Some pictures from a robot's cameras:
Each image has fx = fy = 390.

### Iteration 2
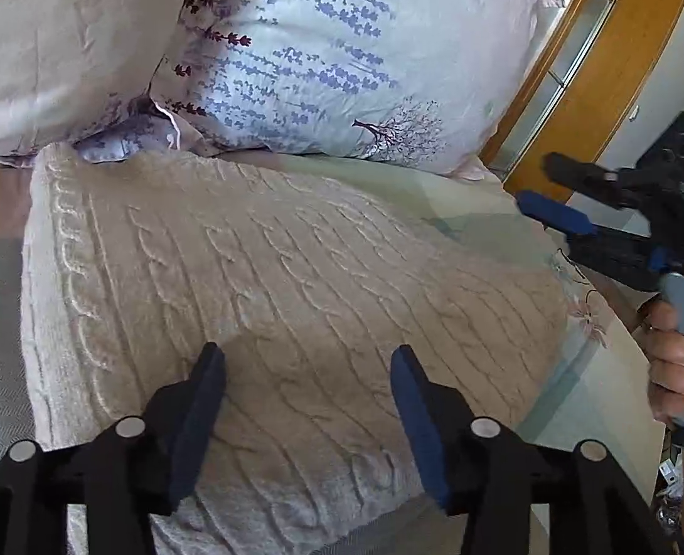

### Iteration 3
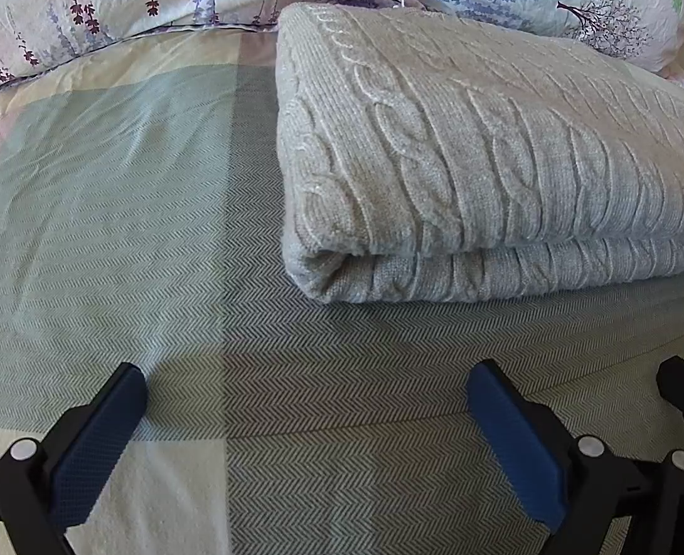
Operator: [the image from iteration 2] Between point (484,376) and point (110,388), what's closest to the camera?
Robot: point (110,388)
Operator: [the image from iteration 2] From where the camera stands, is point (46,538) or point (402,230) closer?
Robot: point (46,538)
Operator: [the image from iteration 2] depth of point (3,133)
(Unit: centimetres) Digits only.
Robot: 14.4
